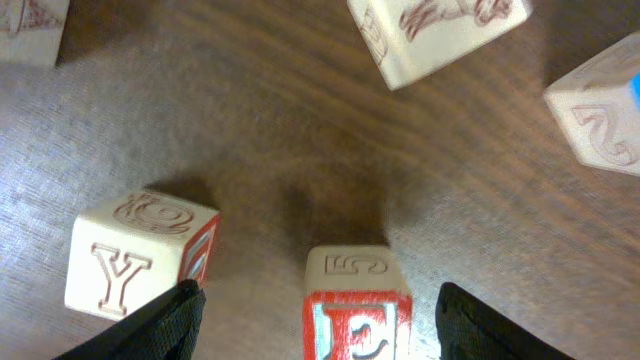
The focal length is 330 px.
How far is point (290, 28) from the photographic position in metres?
0.103

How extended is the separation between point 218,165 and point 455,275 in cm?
9.4

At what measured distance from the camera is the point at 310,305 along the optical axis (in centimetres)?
8.9

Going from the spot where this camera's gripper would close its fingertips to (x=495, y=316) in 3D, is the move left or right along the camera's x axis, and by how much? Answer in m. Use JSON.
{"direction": "right", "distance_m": 0.040}

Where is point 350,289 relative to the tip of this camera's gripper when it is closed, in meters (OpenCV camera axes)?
(0.009, -0.004, -0.004)

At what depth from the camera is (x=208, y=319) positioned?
0.126 meters

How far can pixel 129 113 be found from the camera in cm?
11.1

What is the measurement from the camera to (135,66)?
0.108m

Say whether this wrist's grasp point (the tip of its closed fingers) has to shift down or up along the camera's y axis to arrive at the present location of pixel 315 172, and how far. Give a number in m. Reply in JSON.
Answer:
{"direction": "up", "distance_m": 0.037}

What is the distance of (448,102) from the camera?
106 mm

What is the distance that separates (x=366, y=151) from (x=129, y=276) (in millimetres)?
80

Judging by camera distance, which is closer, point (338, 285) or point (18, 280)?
point (338, 285)

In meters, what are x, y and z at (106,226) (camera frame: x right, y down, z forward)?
(-0.057, 0.013, 0.086)

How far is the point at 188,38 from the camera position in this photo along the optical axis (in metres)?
0.105

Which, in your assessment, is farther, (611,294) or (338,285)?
(611,294)

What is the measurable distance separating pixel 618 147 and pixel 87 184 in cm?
16.9

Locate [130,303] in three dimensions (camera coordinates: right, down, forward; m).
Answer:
(-0.053, 0.035, 0.091)

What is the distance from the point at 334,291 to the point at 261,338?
0.180 ft

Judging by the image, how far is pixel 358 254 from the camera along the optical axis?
0.110 metres

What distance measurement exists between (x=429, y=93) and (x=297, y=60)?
0.146 ft

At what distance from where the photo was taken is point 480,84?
0.105 metres

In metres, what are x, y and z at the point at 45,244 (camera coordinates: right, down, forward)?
(-0.103, 0.025, 0.122)

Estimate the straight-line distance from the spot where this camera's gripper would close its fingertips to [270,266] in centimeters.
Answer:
3.1

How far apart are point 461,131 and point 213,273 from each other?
0.102 metres

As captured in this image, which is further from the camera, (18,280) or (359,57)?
(18,280)
